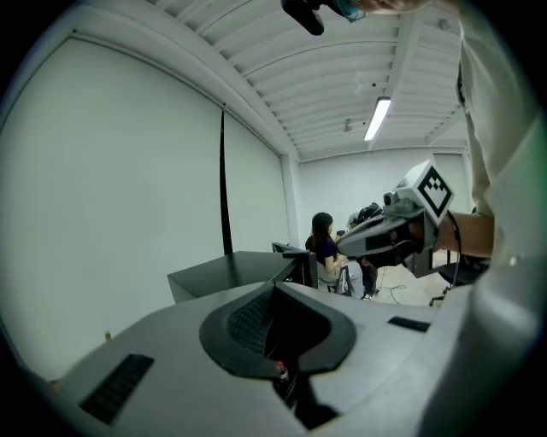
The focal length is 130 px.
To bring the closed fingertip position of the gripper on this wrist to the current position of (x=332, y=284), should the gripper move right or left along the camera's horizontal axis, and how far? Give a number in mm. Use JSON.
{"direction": "right", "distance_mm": 671}

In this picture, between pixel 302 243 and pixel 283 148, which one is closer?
pixel 283 148

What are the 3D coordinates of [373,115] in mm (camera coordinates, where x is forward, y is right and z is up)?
(1365, 1543, 1593)

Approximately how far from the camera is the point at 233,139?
1438mm

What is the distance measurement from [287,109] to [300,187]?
6.593 ft

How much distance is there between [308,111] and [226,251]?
101.05 inches

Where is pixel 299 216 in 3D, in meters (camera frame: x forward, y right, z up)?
(3.044, 0.620, 0.057)

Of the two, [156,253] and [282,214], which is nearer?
[156,253]

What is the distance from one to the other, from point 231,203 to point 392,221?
135.6 centimetres

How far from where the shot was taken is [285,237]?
2657mm

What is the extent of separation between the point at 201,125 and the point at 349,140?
3.39 m

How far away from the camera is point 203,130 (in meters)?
1.04

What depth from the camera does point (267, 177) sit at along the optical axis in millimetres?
2207

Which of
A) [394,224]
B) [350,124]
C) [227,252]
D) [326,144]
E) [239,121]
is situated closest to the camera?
[394,224]

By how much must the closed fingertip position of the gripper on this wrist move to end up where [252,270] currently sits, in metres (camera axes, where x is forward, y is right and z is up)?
(0.289, -0.076, -0.114)

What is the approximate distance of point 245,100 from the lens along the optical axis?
1330 millimetres

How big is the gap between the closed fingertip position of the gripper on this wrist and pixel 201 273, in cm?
40.5

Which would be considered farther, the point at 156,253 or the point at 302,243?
the point at 302,243

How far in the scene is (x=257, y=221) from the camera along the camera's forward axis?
1.77 m

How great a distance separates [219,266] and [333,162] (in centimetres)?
387.3

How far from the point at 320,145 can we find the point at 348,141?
2.436ft

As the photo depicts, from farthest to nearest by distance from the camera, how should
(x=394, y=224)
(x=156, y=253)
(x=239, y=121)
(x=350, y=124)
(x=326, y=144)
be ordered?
(x=326, y=144) → (x=350, y=124) → (x=239, y=121) → (x=156, y=253) → (x=394, y=224)

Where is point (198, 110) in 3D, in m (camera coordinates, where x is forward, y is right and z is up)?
(0.955, -0.747, 1.084)

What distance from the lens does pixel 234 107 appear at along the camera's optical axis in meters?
1.32

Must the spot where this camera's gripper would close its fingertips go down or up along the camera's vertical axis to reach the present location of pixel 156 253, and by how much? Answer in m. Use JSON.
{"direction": "down", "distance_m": 0.168}

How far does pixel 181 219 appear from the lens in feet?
2.79

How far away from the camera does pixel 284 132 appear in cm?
243.4
